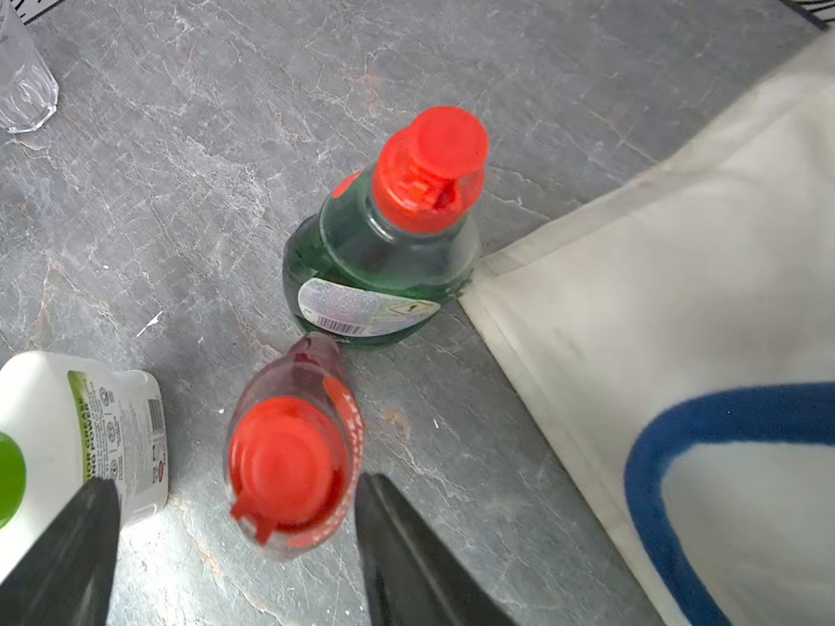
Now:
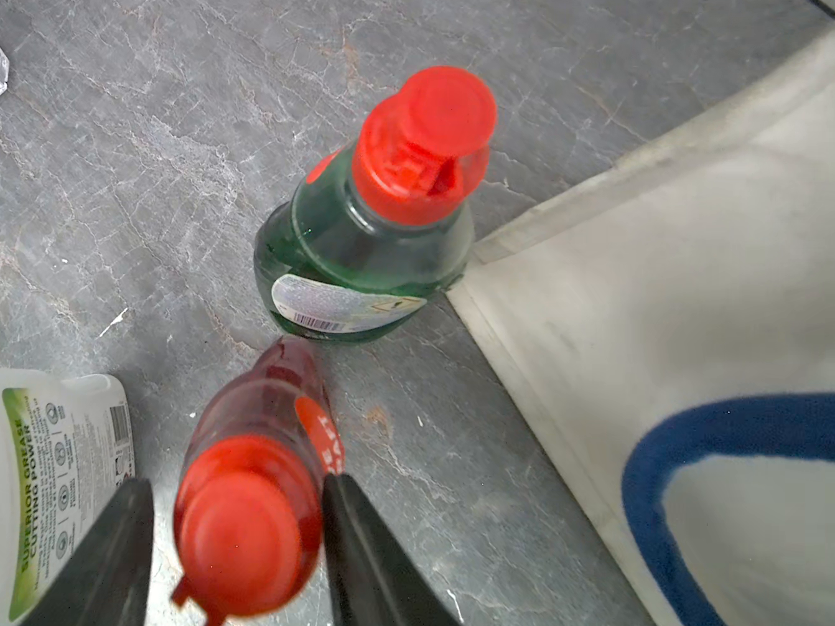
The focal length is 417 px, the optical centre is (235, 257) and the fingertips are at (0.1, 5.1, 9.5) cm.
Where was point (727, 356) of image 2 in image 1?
[711, 356]
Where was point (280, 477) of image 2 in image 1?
[316, 425]
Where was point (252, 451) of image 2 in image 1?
[292, 406]
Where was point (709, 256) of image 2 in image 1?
[691, 267]
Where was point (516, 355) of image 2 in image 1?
[528, 362]
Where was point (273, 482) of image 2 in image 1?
[311, 427]
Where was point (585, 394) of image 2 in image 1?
[591, 397]
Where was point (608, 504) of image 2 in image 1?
[618, 507]
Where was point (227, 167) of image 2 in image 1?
[255, 183]
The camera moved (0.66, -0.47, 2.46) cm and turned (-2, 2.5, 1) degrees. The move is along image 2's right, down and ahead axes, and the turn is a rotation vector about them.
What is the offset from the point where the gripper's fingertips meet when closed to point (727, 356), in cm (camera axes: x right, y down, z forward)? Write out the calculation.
Match in image 1: (711, 356)
Lens distortion: small
Corrected for the turn = (711, 356) rotated by (2, -2.5, -1) degrees = (669, 329)
Shift in x = 669 - 727 = -58 px
Pixels from centre = 669 - 235 = 434 px
Depth = (focal length × move right - pixels from centre × move ahead) / shift = (417 × 0.66 - 434 × 2.46) / (-58) = (275.22 - 1067.64) / (-58) = -792.42 / (-58) = 13.7 cm
Right of the camera ≈ 16.2 cm
Down from the camera ≈ 3.0 cm
Offset = (right, down, depth) - fingertips = (16.2, 3.0, 13.7) - (0.1, 5.1, 9.5) = (16.1, -2.1, 4.2) cm
If I closed now, would that point be between the fingertips? no
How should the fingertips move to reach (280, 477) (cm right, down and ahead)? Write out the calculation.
Match in image 1: (316, 425)
Lens distortion: small
Corrected for the turn = (316, 425) rotated by (2, -2.5, -1) degrees = (299, 406)
Shift in y = 406 - 477 = -71 px
Pixels from centre = 406 - 257 = 149 px
Depth = (focal length × move down - pixels from centre × move ahead) / shift = (417 × (-0.47) - 149 × 2.46) / (-71) = (-195.99 - 366.54) / (-71) = -562.53 / (-71) = 7.9 cm
Right of the camera ≈ 0.9 cm
Down from the camera ≈ 3.9 cm
Offset = (right, down, depth) - fingertips = (0.9, 3.9, 7.9) - (0.1, 5.1, 9.5) = (0.8, -1.2, -1.6) cm
If I closed now, would that point be between the fingertips? maybe
